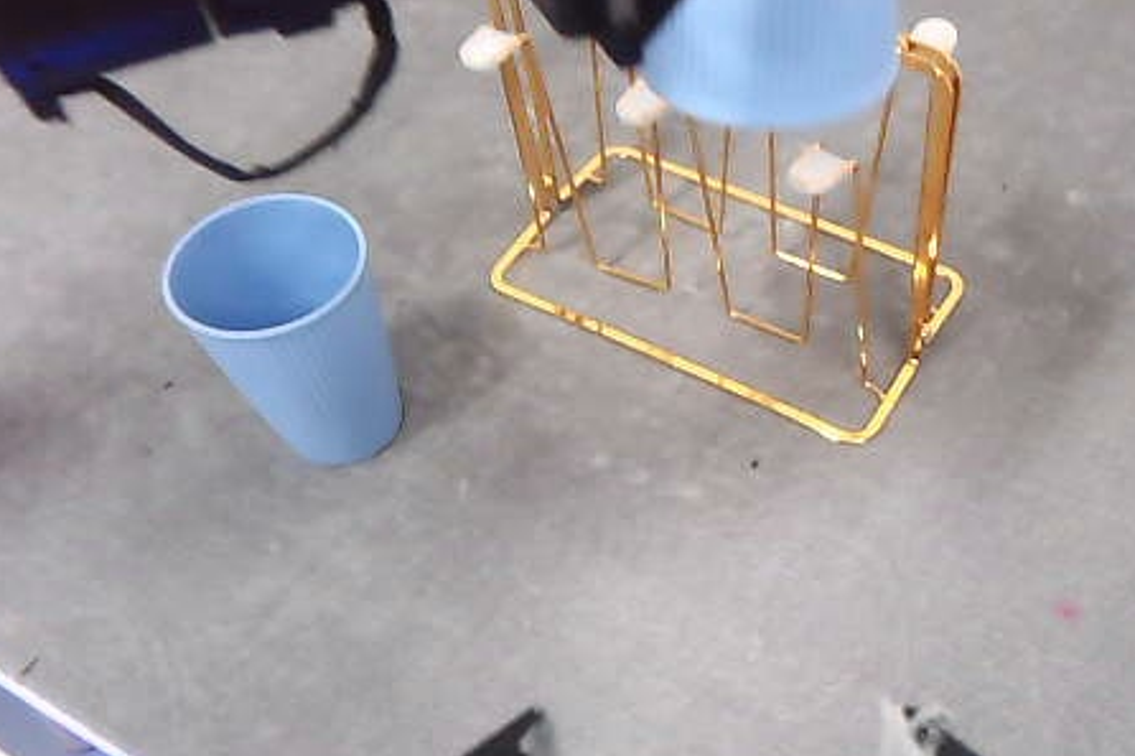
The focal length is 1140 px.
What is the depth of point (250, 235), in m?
0.50
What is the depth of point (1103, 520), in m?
0.52
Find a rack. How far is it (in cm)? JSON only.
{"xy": [734, 238], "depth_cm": 62.5}
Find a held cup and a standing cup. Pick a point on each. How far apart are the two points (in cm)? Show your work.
Held cup: at (774, 8), depth ≈ 29.7 cm
Standing cup: at (291, 332), depth ≈ 45.7 cm
Gap in the image plane ≈ 19.6 cm
Depth gap = 45.7 - 29.7 = 16.0 cm
Total distance = √(gap in the image plane² + depth gap²) = √(19.6² + 16.0²) = 25.3 cm
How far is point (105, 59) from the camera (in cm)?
29.2
